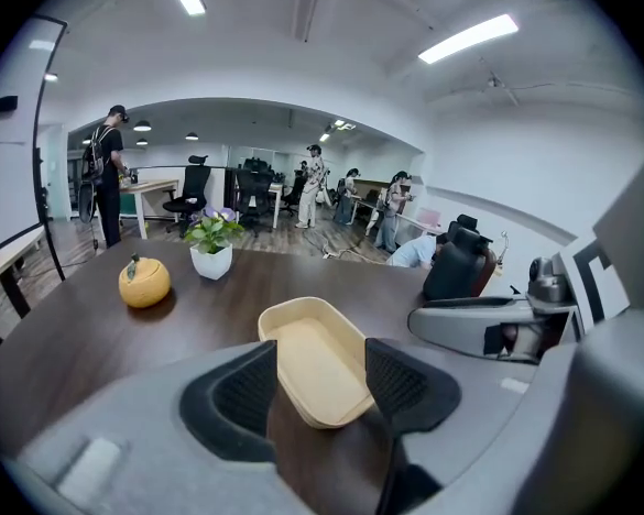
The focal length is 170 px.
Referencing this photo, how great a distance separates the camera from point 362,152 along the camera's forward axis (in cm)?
500.6

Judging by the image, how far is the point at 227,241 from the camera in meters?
0.309

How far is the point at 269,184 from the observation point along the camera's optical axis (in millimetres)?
2188

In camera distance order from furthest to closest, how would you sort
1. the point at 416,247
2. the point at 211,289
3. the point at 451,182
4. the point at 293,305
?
the point at 451,182 → the point at 416,247 → the point at 211,289 → the point at 293,305

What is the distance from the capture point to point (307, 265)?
46.1cm

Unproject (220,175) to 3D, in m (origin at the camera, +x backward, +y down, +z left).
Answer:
(-2.188, -1.281, 1.560)

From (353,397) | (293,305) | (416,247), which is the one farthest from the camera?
(416,247)

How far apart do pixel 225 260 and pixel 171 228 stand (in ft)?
9.277

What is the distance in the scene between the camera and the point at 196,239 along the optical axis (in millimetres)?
246

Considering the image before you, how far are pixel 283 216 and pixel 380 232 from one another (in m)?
2.278

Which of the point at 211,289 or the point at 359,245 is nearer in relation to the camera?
the point at 211,289

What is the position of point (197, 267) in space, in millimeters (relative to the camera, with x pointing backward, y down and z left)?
(-299, 21, 261)

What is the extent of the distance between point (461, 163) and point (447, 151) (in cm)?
42.2

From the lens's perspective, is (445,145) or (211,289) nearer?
(211,289)

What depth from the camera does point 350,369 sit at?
0.197 metres

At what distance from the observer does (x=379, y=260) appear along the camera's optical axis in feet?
8.736

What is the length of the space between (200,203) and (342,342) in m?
2.732

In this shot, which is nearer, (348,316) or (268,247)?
(348,316)

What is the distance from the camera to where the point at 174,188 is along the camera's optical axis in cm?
199.5

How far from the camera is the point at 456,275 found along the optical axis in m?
0.343

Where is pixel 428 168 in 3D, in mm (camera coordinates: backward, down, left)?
(-2699, -1735, -2073)

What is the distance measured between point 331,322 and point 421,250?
1.570 meters

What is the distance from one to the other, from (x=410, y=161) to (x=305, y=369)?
14.131 ft
